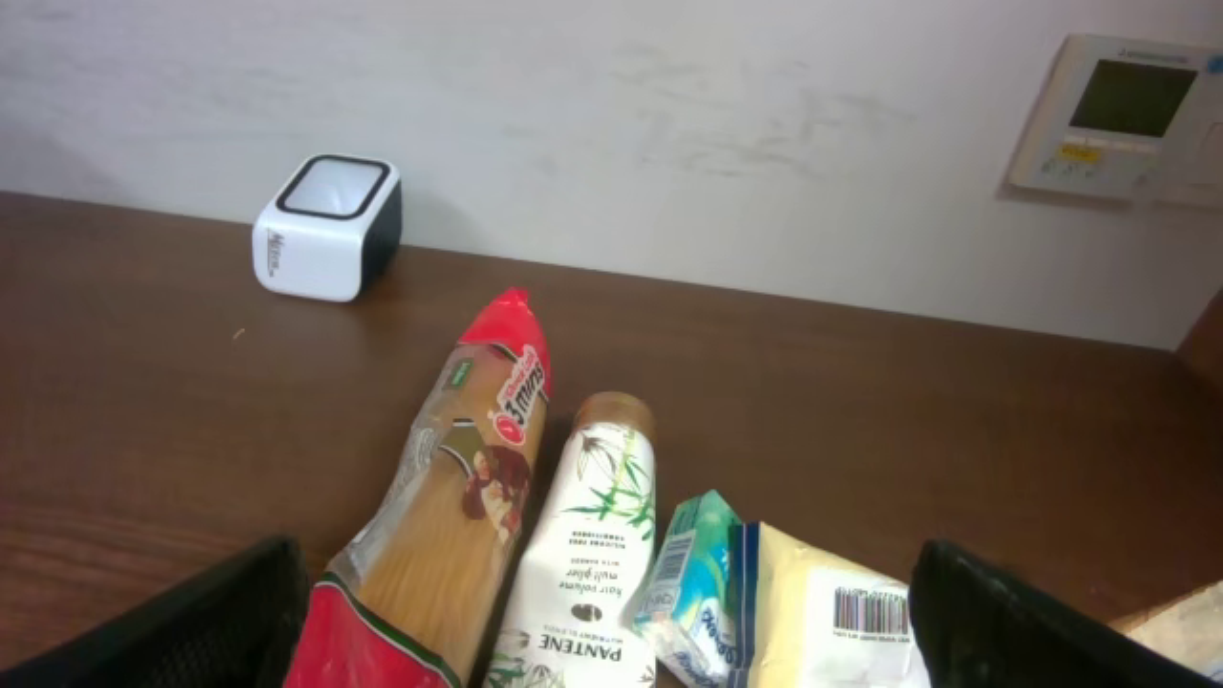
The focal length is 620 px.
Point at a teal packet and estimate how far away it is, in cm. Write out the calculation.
Pixel: (681, 622)
Opposite edges: (645, 587), (728, 590)
Size in pixels = √((728 − 645)² + (590 − 587)²) = 83 px
Actual size ≈ 3.3 cm
Distance = focal length × actual size / size in pixels = 620 × 3.3 / 83 = 24.7 cm
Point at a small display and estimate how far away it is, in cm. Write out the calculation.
Pixel: (1136, 92)
Opposite edges: (1084, 92), (1179, 104)
Size in pixels = √((1179 − 1084)² + (104 − 92)²) = 96 px
Actual size ≈ 7.9 cm
Distance = focal length × actual size / size in pixels = 620 × 7.9 / 96 = 51.0 cm
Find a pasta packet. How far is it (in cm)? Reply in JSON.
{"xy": [406, 591], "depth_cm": 21.8}
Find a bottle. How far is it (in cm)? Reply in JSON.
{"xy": [570, 646], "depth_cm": 24.1}
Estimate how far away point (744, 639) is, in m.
0.24
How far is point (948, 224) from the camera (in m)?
0.59
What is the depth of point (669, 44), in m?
0.53
